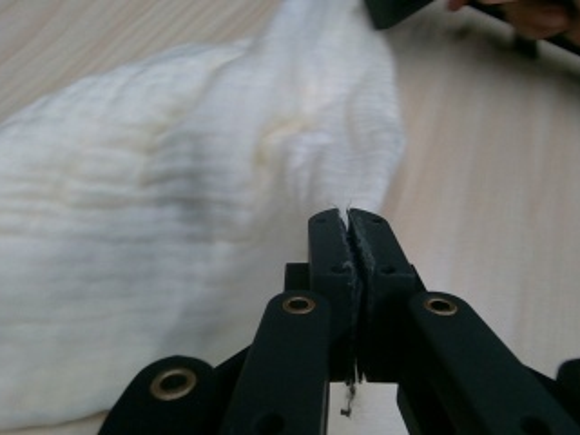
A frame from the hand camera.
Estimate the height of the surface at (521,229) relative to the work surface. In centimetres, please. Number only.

0.0

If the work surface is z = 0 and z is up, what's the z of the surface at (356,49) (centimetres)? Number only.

1.7

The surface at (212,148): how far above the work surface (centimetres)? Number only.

1.8

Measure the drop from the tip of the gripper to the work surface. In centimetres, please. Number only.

5.7

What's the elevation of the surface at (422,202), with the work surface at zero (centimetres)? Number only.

0.0

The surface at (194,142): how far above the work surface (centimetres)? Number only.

1.8

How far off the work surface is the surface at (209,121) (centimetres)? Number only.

2.2

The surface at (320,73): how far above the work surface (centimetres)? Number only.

1.8

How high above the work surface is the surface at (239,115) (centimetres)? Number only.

2.3

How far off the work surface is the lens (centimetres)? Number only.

15.0

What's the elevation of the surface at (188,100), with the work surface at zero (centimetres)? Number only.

2.3

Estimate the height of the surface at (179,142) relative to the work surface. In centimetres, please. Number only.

1.6

